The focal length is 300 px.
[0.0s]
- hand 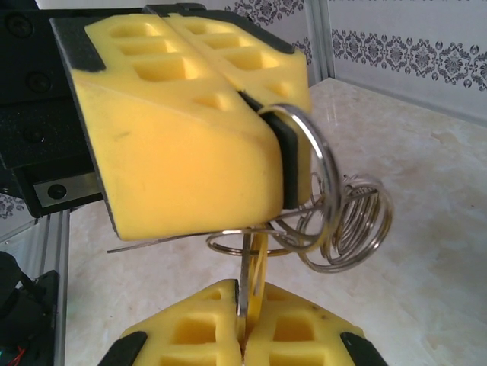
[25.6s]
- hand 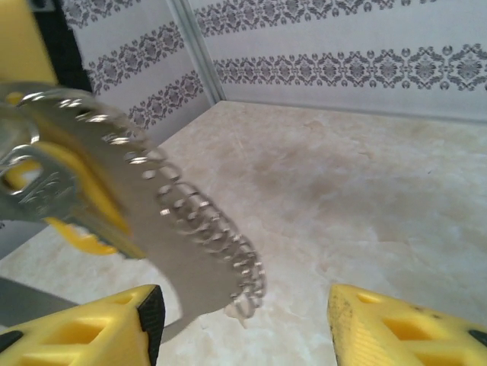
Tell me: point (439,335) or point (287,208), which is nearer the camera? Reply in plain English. In the depth comparison of point (439,335) and point (287,208), the closer one is point (439,335).
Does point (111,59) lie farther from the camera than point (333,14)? yes
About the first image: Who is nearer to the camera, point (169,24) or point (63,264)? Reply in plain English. For point (169,24) versus point (63,264), closer to the camera is point (169,24).
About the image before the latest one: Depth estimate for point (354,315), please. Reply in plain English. The depth of point (354,315) is 32.2 centimeters.
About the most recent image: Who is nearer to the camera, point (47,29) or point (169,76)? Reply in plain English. Of point (47,29) and point (169,76), nearest the camera position is point (47,29).
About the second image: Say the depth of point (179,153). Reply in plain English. Looking through the camera, point (179,153) is about 70.9 centimeters away.
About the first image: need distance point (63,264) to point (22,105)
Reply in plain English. The real-world distance between point (63,264) and point (22,105) is approximately 53.4 centimeters.
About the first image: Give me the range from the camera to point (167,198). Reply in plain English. The distance between the camera and point (167,198) comes out to 5.3 centimeters.
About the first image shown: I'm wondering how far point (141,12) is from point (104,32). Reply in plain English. The segment joining point (104,32) and point (141,12) has a length of 3.4 centimeters.
